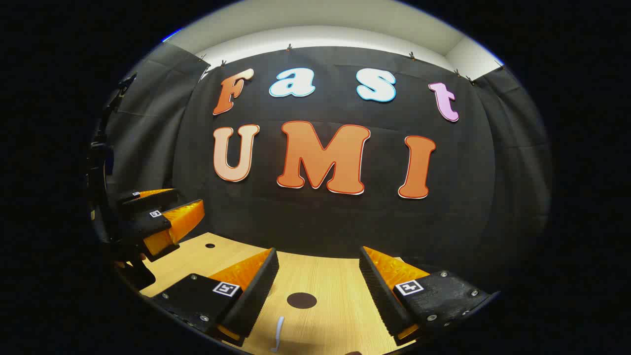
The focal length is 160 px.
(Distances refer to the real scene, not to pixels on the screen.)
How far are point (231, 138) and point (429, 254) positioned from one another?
3.974ft

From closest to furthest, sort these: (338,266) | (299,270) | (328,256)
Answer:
(299,270)
(338,266)
(328,256)

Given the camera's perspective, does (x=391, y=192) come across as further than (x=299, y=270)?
Yes

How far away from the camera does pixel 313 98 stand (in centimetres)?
60.5

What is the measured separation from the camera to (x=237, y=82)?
2.148 feet

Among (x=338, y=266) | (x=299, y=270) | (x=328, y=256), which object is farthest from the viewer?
(x=328, y=256)

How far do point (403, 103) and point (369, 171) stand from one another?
15.75 inches

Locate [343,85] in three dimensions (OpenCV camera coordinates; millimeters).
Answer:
(126, -499, 588)

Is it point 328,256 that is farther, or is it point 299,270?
point 328,256

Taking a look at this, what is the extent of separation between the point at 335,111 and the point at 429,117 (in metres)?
0.449

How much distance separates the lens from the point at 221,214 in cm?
72.4

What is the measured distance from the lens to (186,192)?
0.743 meters

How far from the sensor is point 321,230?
0.655 m

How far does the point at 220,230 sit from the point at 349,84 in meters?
1.076

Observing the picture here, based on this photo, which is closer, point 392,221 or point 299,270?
point 299,270

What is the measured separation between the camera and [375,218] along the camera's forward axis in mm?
614

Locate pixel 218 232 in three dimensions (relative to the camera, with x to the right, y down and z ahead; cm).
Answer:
(-55.6, 32.4, 73.9)

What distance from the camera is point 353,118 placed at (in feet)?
1.925

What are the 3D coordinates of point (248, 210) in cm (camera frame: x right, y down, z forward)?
(-32.0, 15.0, 69.5)

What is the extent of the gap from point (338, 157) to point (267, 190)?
1.107 ft

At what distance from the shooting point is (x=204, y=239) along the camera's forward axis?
0.628m

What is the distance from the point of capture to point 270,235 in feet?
2.278

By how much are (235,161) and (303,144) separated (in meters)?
0.344
